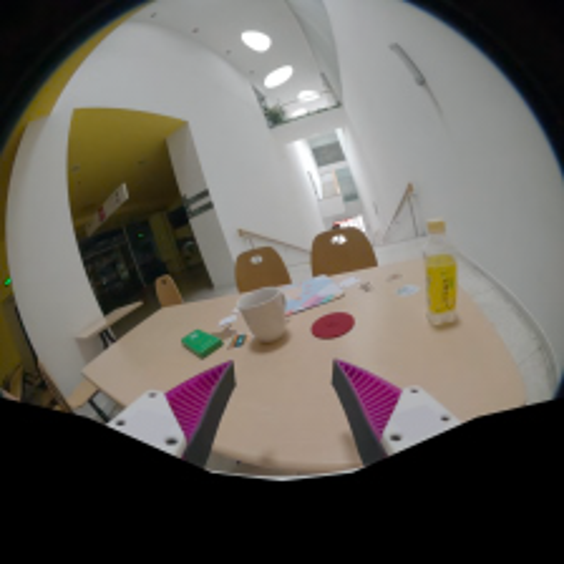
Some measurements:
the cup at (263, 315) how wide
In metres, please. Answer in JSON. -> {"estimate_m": 0.079}
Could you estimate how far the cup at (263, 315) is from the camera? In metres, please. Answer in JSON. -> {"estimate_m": 0.417}
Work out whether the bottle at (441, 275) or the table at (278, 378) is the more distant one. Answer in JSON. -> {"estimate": "table"}
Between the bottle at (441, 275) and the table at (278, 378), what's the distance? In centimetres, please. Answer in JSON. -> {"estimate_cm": 30.8}
